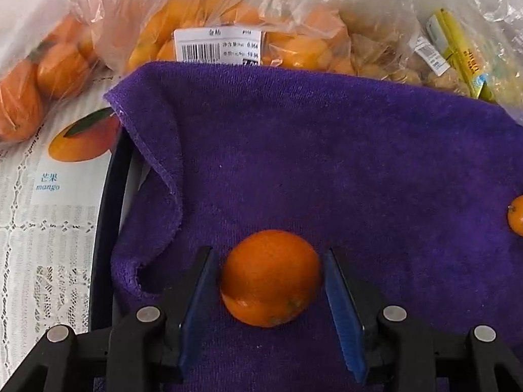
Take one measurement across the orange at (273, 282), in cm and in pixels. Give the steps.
Real size ≈ 3.3 cm
Opposite edges: (239, 242), (300, 314)
Apparent size = √((300 - 239)² + (314 - 242)²) = 94 px
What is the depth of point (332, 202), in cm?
17.3
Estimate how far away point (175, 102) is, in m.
0.17
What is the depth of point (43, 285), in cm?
12.4
